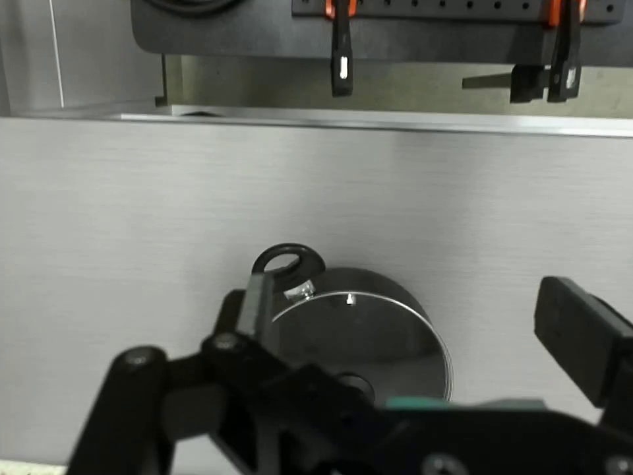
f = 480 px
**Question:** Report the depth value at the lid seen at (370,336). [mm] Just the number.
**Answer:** 554

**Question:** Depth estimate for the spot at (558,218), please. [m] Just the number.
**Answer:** 0.619

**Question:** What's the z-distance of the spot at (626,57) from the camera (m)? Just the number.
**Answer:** 0.504

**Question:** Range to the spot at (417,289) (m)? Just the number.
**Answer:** 0.654

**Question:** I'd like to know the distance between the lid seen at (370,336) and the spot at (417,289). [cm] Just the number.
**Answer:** 13.2

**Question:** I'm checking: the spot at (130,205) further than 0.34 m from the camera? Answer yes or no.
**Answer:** yes

